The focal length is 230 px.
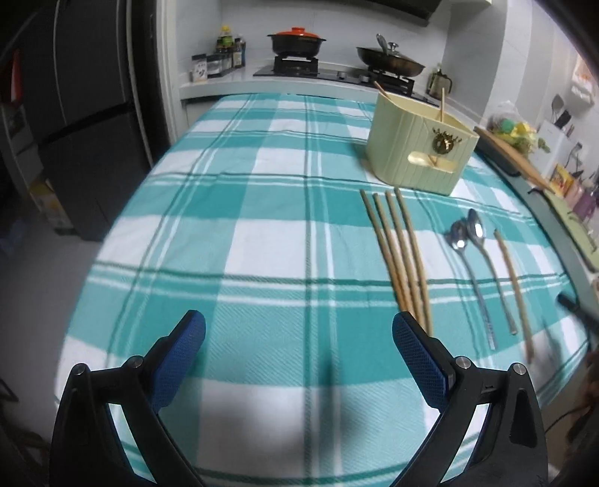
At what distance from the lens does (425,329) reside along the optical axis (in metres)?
0.184

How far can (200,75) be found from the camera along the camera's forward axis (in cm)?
59.4

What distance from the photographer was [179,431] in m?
0.114

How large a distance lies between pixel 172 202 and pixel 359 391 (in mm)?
299

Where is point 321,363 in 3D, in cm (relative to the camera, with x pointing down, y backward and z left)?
(8.9, -16.4, -1.9)

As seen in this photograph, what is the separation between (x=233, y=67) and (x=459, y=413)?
4.072 feet

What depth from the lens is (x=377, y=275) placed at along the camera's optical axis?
222 mm

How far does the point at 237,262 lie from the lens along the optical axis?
0.220m

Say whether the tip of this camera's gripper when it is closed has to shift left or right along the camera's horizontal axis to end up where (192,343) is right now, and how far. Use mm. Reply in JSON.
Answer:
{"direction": "left", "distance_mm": 49}

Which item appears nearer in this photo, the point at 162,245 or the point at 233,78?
the point at 162,245

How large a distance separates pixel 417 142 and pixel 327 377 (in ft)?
1.016

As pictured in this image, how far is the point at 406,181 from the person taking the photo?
0.324 meters

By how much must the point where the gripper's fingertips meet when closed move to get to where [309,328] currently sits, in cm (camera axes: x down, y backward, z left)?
(3.1, -5.3, -1.0)

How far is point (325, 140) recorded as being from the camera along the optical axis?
1.366ft

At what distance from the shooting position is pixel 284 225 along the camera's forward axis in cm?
25.7

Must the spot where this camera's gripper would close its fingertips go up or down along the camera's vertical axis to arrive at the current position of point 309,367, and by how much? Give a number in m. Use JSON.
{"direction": "down", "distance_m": 0.057}

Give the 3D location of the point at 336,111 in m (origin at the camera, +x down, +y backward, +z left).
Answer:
(-0.387, -0.565, -0.111)

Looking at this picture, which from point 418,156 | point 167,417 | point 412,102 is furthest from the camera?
point 412,102

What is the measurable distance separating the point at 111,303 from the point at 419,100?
1077mm

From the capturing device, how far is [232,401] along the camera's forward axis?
138 mm

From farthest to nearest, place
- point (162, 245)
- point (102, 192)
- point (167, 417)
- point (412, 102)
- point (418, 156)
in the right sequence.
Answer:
point (102, 192) > point (412, 102) > point (418, 156) > point (162, 245) > point (167, 417)

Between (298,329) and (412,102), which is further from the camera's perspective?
(412,102)

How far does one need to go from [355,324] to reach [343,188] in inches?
7.72

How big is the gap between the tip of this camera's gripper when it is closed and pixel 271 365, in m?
0.065

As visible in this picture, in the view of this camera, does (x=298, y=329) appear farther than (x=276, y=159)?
No

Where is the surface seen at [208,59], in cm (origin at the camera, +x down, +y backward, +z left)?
(-69.4, -58.8, 32.7)

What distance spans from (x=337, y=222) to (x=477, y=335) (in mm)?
209
